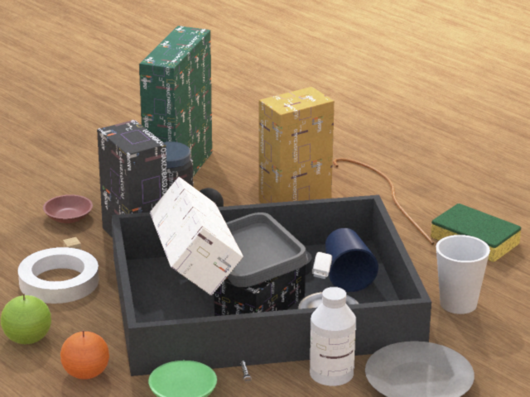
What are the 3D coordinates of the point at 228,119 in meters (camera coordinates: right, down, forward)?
(-0.065, -0.140, 2.592)

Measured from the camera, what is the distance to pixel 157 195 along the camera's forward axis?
2.154 m

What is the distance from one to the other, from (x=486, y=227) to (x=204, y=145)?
1.663 ft

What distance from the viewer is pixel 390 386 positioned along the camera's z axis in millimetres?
1883

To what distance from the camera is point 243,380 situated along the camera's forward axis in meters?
1.897

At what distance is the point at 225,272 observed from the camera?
1.916 m

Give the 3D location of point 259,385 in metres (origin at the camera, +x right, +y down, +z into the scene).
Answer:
(-0.007, 0.242, 1.896)

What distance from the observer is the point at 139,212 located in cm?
214.1

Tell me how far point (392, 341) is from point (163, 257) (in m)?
0.400

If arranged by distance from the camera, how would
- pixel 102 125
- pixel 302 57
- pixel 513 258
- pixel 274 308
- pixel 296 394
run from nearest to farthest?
pixel 296 394
pixel 274 308
pixel 513 258
pixel 102 125
pixel 302 57

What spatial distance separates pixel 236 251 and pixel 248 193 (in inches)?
17.48

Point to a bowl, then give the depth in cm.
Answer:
[68,208], 229.8 cm

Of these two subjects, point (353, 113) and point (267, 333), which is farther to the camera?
point (353, 113)

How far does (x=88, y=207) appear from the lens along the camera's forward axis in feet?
7.488

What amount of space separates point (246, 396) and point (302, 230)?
1.261 ft

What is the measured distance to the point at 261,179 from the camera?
2303 millimetres

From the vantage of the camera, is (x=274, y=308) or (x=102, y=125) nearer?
(x=274, y=308)

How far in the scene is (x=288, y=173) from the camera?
225.4 centimetres
